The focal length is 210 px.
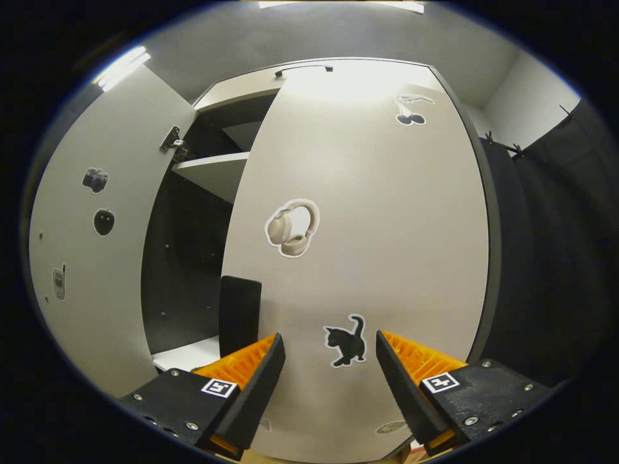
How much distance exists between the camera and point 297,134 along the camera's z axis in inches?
8.40

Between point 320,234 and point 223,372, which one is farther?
point 320,234

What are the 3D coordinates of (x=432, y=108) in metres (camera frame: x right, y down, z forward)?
(0.164, -0.197, 0.195)

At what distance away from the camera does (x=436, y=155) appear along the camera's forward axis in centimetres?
17.7

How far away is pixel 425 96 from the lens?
0.667 ft

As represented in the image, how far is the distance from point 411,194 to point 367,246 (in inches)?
2.77

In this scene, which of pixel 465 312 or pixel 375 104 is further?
pixel 375 104

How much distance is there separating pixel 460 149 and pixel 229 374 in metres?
0.312

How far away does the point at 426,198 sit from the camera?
0.168 m

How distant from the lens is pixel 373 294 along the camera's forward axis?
156mm

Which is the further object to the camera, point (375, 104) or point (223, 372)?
point (375, 104)

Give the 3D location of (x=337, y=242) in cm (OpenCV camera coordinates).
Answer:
(2.4, 1.0, 17.3)

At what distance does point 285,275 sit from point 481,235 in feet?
0.639

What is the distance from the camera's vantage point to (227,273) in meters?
0.183

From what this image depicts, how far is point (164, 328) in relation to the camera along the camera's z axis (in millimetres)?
310

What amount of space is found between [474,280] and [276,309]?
0.185 meters

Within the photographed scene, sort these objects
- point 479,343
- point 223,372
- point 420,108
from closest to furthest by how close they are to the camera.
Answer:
1. point 223,372
2. point 479,343
3. point 420,108

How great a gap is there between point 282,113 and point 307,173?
0.125 m

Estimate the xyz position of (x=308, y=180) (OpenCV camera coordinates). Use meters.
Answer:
(-0.001, -0.057, 0.193)

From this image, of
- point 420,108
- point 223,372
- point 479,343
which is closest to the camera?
point 223,372

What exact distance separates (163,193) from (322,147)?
32.0 centimetres

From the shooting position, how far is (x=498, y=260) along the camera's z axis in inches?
5.46

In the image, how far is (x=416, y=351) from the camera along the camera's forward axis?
94 mm
